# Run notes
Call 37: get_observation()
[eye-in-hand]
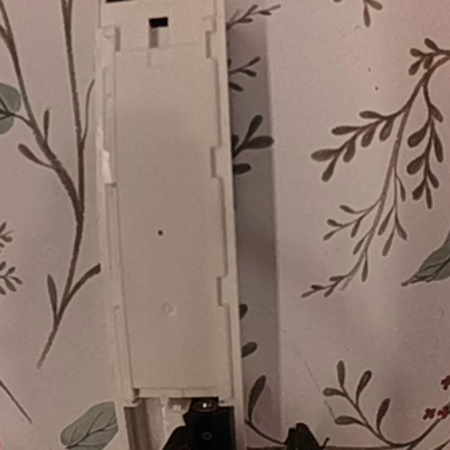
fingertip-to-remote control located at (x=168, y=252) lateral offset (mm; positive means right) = -15
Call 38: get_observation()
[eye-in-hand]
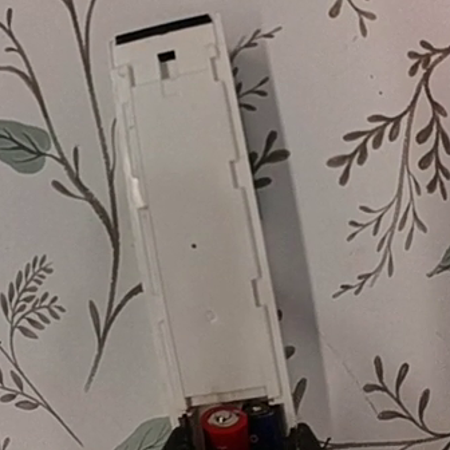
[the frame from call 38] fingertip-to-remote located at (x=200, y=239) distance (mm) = 47
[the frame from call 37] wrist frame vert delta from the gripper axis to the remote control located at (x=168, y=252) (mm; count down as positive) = -40
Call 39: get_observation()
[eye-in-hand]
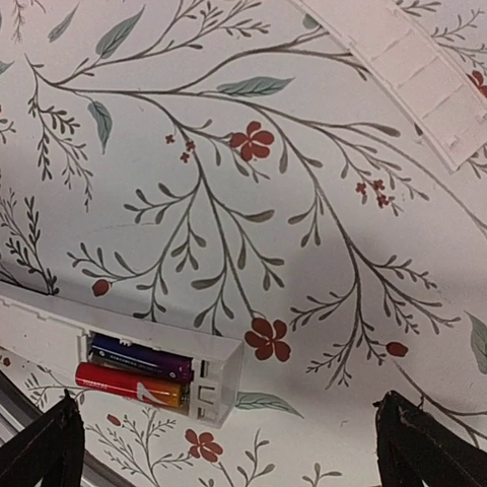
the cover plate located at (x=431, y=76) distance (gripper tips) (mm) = 132
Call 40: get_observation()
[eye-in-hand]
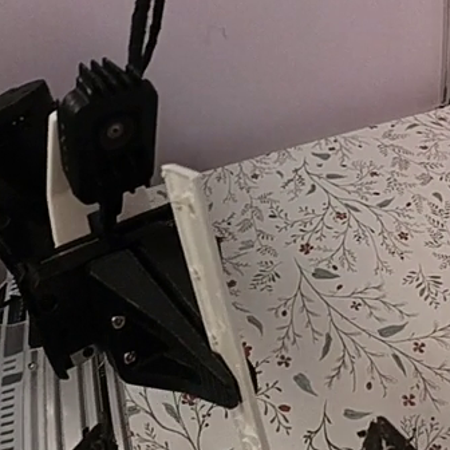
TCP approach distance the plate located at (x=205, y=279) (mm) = 55
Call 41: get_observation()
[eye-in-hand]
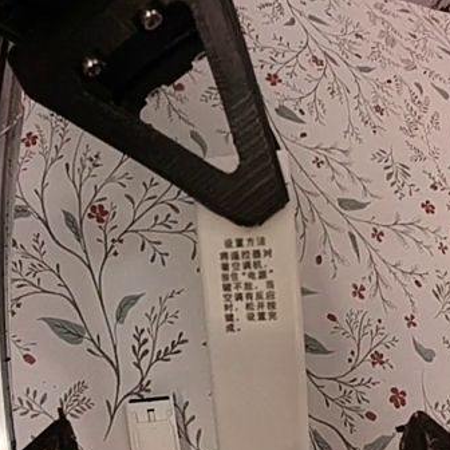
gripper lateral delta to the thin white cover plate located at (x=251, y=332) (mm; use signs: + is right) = 4
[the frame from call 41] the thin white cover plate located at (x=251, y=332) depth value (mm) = 126
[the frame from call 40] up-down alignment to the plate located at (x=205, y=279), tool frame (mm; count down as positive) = -8
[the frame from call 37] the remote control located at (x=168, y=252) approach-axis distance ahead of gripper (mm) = 17
